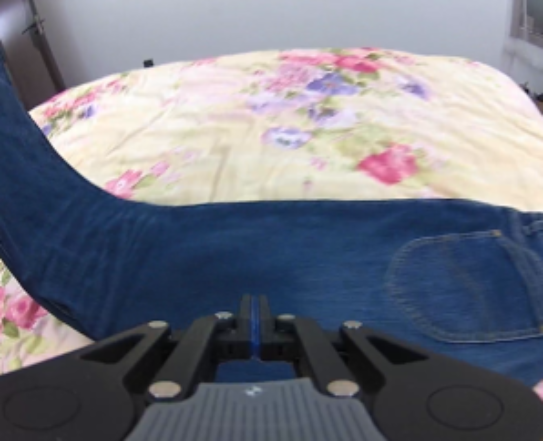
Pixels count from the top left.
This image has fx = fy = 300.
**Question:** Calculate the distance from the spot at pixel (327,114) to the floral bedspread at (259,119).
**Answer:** 0.121m

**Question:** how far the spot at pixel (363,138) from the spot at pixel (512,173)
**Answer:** 0.257m

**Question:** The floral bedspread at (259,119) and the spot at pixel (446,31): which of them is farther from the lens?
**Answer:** the spot at pixel (446,31)

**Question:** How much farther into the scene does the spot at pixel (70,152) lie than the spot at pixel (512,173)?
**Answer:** 0.199m

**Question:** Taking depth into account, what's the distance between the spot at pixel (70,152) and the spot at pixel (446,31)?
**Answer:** 1.996m

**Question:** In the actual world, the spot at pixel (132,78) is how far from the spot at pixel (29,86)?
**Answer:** 2.037m

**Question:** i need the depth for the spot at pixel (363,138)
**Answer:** 0.447m

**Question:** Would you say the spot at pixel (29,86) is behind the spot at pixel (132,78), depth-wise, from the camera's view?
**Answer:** yes

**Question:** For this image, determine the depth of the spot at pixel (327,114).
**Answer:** 0.504m

